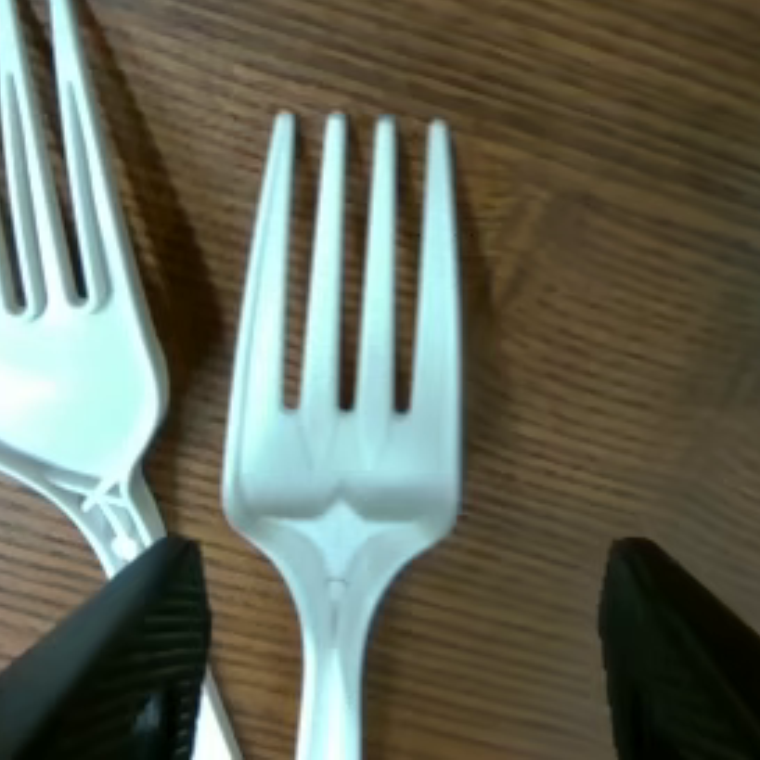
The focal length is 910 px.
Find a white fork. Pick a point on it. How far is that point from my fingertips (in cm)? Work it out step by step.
Where the fingertips would meet: at (404, 581), depth ≈ 9.5 cm
White fork: at (341, 483), depth ≈ 11.4 cm
Forward = object depth − fingertip depth = 11.4 − 9.5 = 1.9 cm
Right of the fingertips ≈ -0.8 cm
Down from the fingertips ≈ -0.6 cm
Total distance = √(forward² + right² + down²) = √(1.9² + (-0.8)² + (-0.6)²) = 2.1 cm
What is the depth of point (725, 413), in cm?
12.1
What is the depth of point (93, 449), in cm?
11.4
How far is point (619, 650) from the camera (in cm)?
8.9
